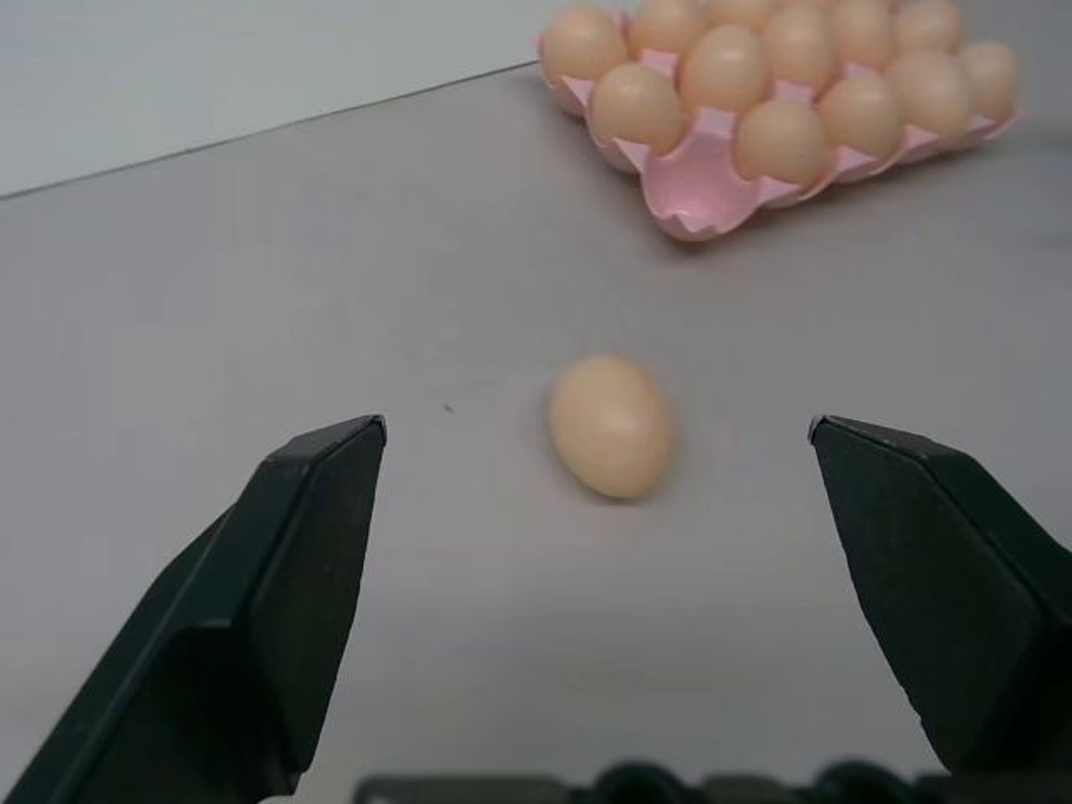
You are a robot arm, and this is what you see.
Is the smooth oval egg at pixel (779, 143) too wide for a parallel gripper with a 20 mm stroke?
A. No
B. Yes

B

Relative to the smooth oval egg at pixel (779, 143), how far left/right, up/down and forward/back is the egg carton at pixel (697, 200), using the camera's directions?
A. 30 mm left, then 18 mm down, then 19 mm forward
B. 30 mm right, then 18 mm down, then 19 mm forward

A

